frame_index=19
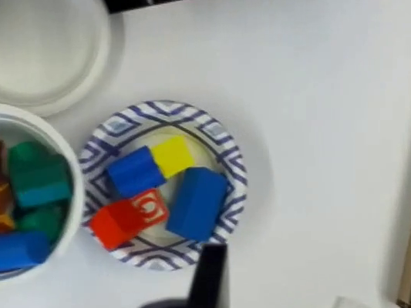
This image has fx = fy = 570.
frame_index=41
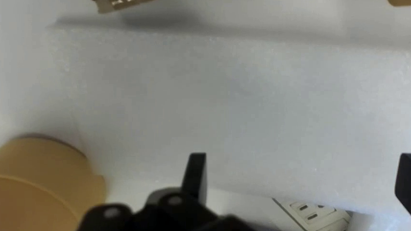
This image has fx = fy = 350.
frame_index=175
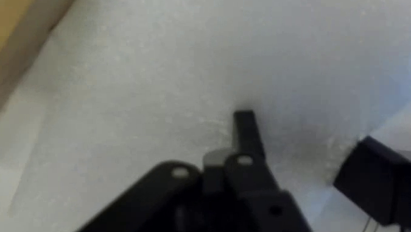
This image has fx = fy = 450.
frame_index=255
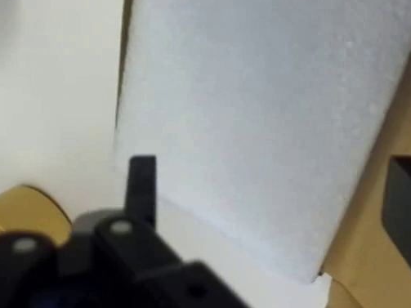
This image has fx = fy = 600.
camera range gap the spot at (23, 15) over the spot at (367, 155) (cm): 13
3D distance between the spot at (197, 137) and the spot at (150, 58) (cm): 4
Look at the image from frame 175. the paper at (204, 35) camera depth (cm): 16
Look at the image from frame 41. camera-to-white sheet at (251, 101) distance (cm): 24
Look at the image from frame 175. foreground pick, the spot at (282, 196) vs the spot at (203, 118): spot at (282, 196)
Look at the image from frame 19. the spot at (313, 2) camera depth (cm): 56
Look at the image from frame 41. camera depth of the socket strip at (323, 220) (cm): 29
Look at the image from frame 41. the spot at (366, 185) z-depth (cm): 25
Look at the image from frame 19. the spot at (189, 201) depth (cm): 50
